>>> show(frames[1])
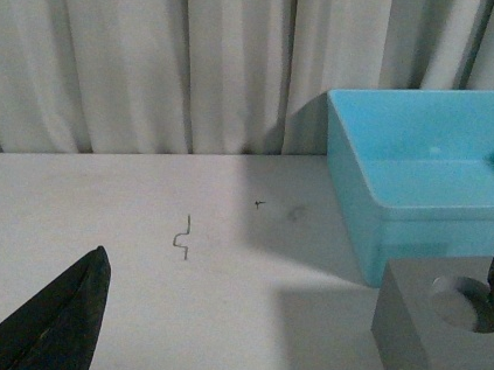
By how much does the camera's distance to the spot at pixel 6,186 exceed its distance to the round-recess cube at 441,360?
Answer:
28.6 cm
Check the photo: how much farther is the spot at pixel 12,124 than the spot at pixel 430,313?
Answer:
28.2 cm
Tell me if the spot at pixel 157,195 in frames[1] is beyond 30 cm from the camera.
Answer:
yes
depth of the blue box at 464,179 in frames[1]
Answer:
59.3 cm
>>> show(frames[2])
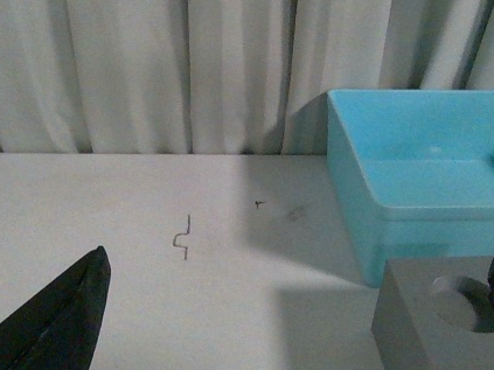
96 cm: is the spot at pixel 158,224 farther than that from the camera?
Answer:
no
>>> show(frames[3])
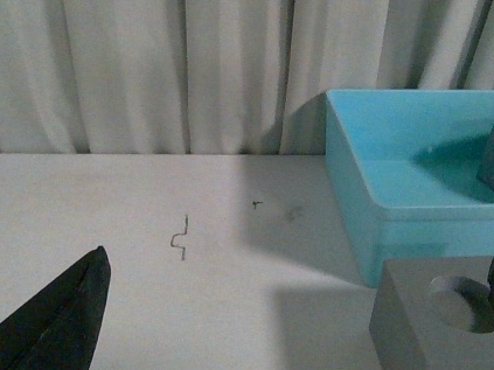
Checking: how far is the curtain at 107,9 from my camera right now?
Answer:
49.8 cm
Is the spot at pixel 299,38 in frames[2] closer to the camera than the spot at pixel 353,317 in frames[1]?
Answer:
no
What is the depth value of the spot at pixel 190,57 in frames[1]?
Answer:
54.5 cm
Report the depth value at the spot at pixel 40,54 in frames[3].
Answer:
53.7 cm
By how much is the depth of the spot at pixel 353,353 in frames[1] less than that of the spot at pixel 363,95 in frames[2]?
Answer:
18.1 cm
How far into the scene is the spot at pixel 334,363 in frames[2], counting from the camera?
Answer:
38.2 cm
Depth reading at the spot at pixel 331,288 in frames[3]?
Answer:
44.8 cm
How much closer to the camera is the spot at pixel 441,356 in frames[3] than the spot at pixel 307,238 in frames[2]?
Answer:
21.1 cm
